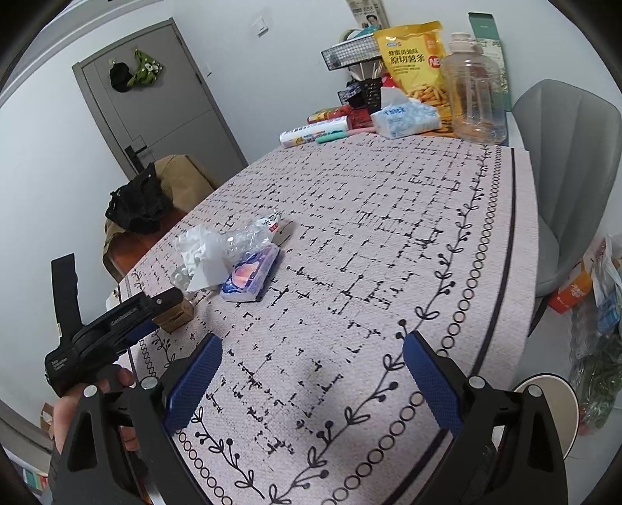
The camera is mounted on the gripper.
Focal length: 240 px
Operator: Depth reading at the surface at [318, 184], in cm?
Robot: 39
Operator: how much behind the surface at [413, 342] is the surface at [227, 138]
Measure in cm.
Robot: 160
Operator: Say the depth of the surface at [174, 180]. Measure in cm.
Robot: 71
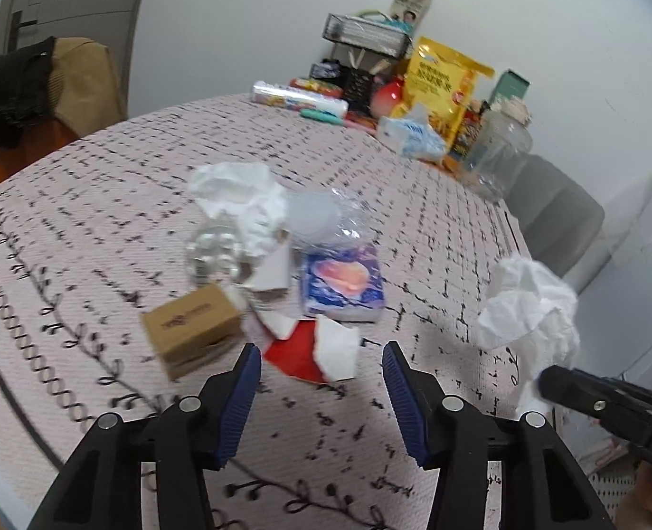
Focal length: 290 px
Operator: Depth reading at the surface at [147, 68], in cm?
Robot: 111
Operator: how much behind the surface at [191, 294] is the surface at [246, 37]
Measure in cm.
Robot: 78
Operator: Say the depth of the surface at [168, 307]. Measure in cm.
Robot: 13
